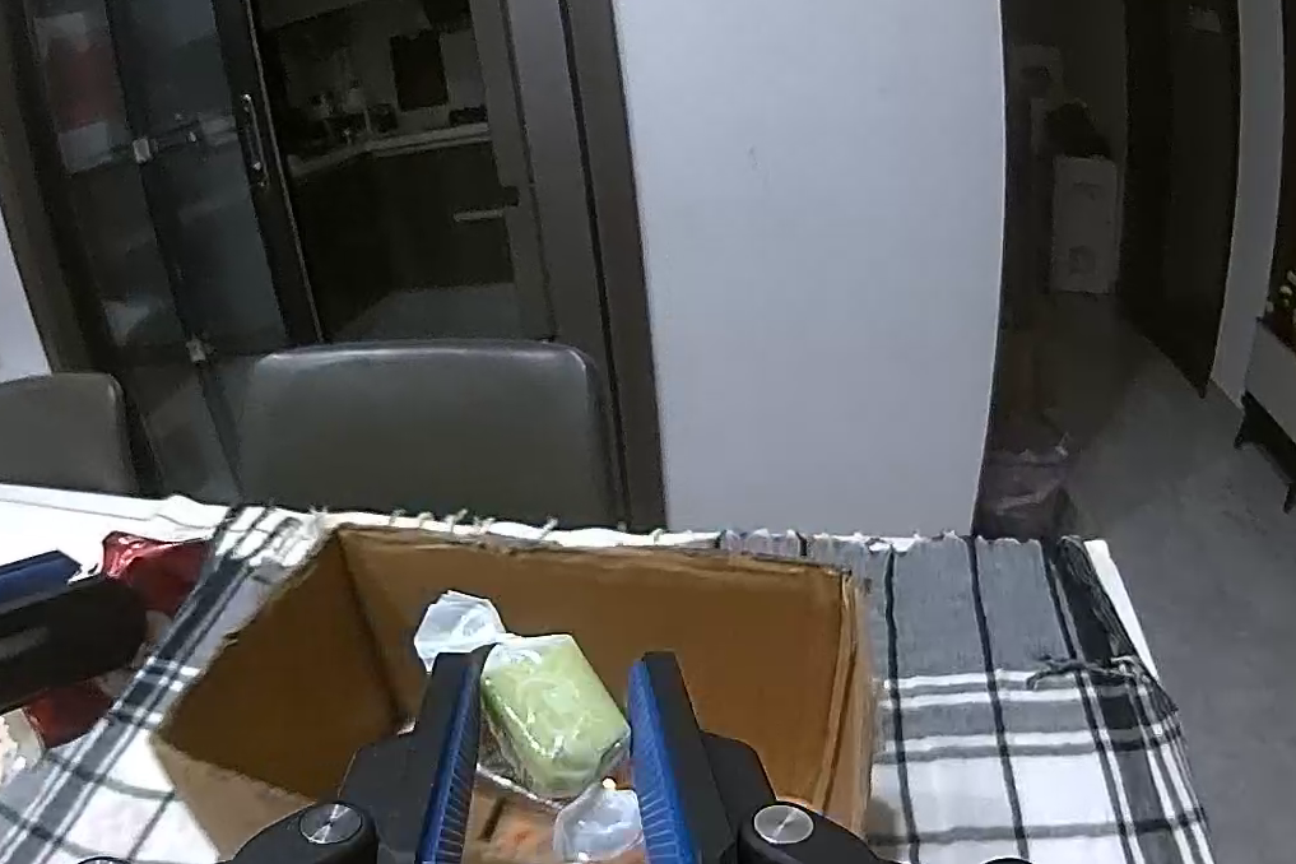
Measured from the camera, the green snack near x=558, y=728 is 4.5 in away.
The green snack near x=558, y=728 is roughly 0.7 in across.
